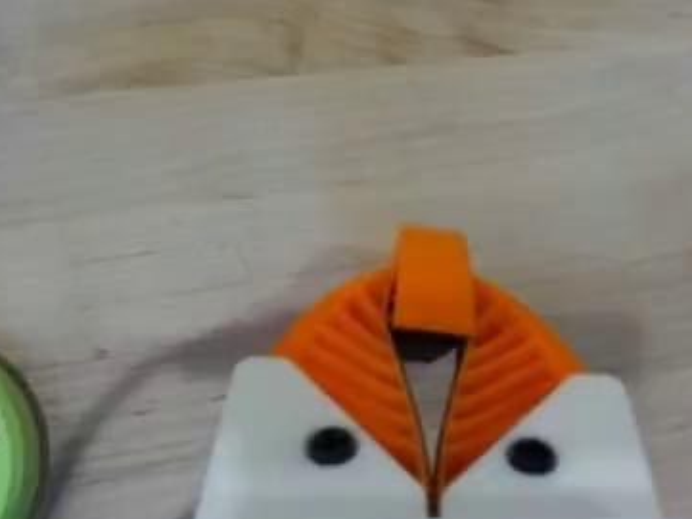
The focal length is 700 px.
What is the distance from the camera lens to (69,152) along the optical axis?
257 millimetres

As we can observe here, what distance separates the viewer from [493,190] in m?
0.268

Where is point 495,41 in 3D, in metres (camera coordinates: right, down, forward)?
(0.061, -0.089, 0.282)

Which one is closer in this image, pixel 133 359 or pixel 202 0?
pixel 133 359

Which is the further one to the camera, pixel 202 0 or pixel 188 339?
pixel 202 0

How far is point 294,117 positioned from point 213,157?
0.109 ft

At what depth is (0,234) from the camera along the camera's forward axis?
24.9cm

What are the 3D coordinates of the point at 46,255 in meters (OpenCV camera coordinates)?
(-0.101, -0.001, 0.249)

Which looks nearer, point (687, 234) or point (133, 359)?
point (133, 359)

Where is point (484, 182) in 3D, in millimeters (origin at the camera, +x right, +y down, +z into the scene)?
(53, -30, 268)

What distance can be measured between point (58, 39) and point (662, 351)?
0.252 meters

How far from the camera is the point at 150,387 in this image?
9.54 inches

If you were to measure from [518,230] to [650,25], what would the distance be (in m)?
0.112

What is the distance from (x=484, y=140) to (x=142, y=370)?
0.151m

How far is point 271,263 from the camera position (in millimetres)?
255

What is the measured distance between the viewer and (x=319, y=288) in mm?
254

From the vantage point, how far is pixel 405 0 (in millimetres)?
282

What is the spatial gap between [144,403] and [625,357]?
6.85 inches

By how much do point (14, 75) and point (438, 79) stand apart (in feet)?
0.504

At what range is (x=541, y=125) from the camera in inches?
10.84

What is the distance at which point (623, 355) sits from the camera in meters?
0.258
